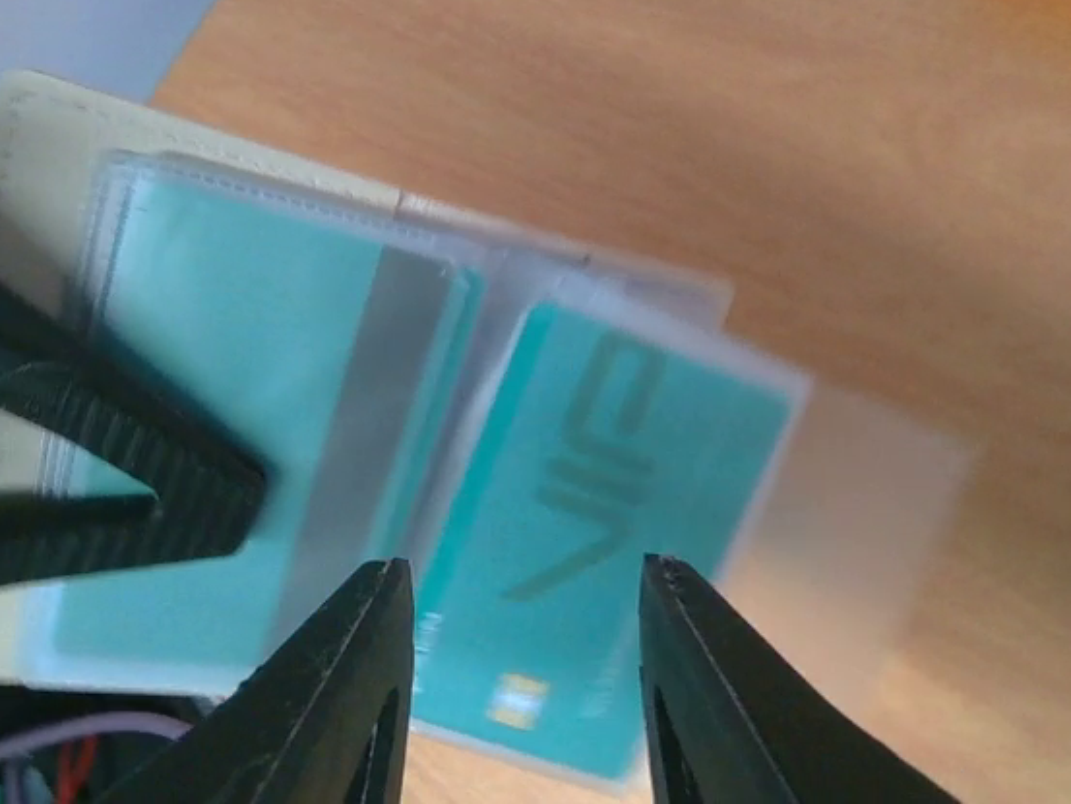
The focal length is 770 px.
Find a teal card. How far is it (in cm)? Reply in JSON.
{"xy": [624, 450], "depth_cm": 13.9}
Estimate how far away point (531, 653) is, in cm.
13.9
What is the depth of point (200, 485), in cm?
11.8
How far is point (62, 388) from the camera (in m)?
0.104
